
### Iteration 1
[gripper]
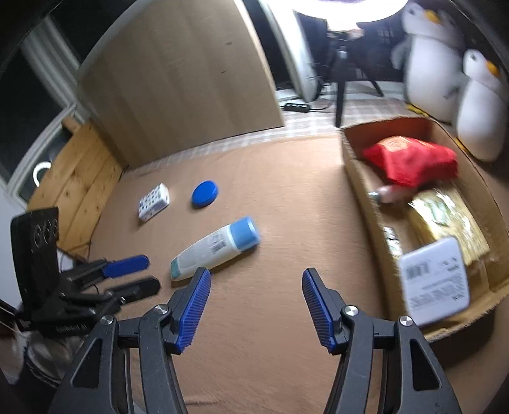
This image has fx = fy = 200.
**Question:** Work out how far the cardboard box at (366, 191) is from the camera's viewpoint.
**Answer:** 17.4 centimeters.

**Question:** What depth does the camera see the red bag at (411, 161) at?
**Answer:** 16.5 centimeters.

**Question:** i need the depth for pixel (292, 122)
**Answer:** 37.7 centimeters.


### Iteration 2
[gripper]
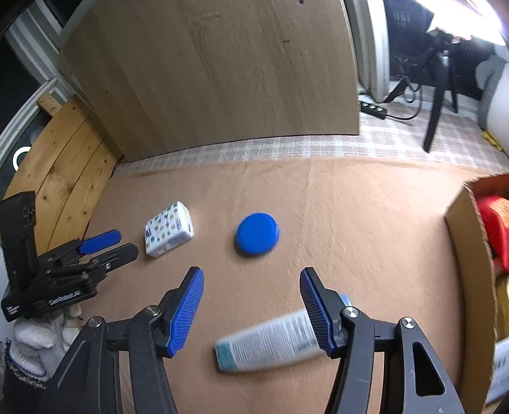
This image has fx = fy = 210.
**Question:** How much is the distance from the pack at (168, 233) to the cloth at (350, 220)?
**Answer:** 23.0 centimeters.

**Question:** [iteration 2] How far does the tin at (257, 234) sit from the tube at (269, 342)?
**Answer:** 11.9 centimeters.

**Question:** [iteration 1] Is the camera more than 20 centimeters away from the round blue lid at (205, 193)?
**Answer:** Yes.


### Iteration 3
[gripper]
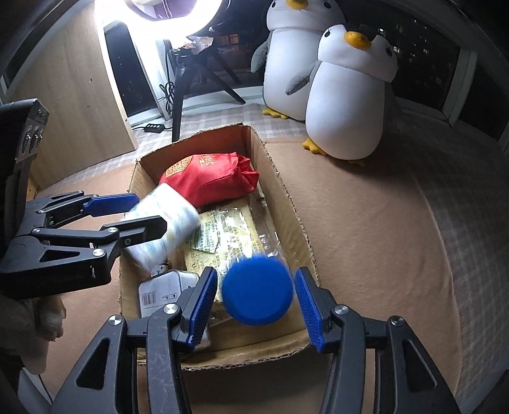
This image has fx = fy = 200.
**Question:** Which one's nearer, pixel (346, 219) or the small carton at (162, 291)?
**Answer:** The small carton at (162, 291).


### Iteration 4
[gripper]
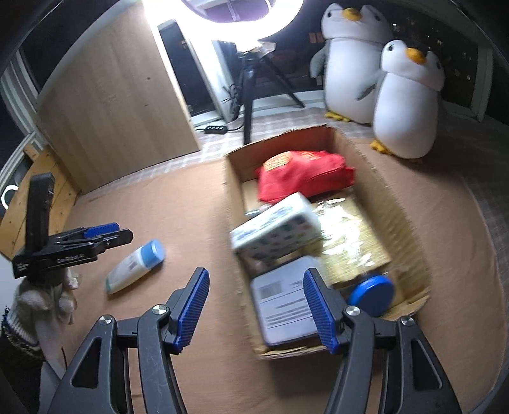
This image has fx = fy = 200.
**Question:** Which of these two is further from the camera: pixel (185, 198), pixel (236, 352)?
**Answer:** Pixel (185, 198).

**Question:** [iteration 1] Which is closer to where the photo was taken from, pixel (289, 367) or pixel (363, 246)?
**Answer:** Pixel (289, 367).

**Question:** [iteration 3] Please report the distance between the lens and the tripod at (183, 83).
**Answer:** 27.8 centimeters.


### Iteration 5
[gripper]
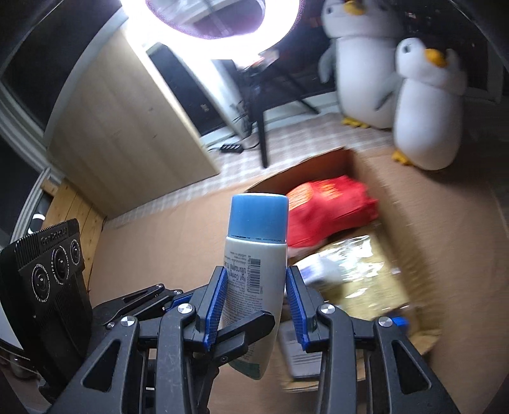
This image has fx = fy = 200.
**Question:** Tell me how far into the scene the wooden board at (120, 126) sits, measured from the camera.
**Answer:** 33.6 centimeters.

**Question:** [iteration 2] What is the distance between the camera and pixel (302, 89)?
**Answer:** 25.1 centimeters.

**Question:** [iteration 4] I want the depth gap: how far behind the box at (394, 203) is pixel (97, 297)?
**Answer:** 10.9 centimeters.

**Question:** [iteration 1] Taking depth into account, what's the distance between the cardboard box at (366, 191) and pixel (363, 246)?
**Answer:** 6.7 centimeters.

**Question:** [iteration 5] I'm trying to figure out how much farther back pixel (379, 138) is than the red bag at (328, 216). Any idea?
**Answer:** 8.8 centimeters.

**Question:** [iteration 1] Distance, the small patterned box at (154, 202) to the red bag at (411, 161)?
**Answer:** 43.5 centimeters.

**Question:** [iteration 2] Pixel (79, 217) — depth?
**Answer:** 40.8 centimeters.

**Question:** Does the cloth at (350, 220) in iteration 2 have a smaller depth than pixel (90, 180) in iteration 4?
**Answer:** Yes.

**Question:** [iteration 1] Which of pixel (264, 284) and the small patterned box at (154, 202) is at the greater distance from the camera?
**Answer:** The small patterned box at (154, 202).

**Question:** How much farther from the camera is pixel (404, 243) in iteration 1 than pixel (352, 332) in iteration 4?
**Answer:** 11.5 centimeters.

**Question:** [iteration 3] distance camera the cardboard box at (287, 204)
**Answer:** 17.7 centimeters.

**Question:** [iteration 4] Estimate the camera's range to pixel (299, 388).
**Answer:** 14.8 centimeters.

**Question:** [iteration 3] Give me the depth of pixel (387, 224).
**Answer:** 21.7 centimeters.

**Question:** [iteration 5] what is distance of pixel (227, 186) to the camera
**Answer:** 39.3 centimeters.

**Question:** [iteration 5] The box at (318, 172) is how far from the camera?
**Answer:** 26.5 centimeters.

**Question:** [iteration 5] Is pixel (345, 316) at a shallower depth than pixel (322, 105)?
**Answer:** Yes.

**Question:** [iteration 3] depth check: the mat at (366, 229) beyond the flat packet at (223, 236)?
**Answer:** Yes.

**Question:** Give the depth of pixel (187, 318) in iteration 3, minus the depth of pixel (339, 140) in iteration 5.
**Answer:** -25.8 centimeters.

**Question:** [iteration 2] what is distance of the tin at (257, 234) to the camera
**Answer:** 23.3 centimeters.

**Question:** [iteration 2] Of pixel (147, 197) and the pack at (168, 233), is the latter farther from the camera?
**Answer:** No.

